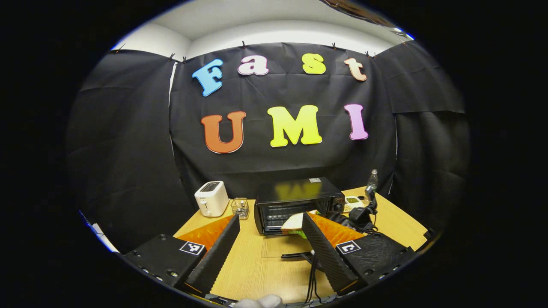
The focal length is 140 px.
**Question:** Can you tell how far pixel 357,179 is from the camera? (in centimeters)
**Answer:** 85.9 cm

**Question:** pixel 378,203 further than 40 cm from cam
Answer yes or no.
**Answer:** yes

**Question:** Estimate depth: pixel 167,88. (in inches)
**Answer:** 25.3 in

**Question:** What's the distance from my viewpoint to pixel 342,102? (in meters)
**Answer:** 0.802 m

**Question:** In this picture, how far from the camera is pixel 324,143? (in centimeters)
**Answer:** 83.4 cm

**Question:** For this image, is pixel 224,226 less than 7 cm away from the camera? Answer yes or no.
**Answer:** no

